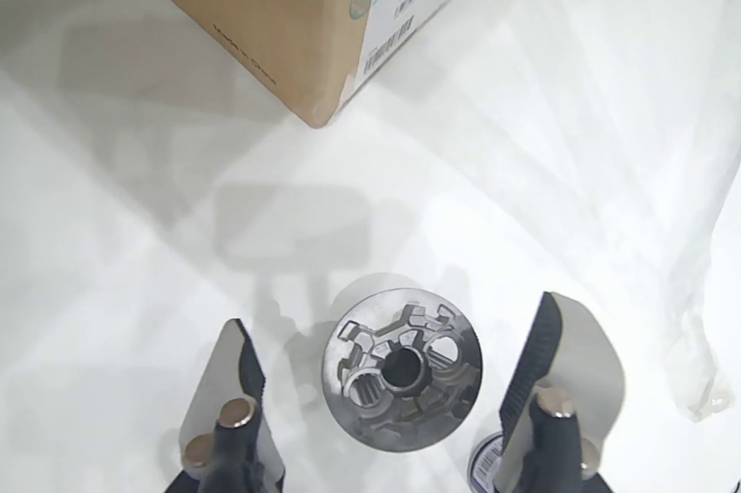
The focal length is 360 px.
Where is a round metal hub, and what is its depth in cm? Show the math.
Pixel: (403, 358)
Edges: (401, 289), (401, 451)
Size in pixels = 451 - 289 = 162 px
Actual size ≈ 5.6 cm
Distance from the camera = focal length * actual size / size in pixels = 360 * 5.6 / 162 = 12.4 cm
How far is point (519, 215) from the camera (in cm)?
19.3
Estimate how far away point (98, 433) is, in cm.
15.6
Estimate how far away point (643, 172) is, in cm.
21.0
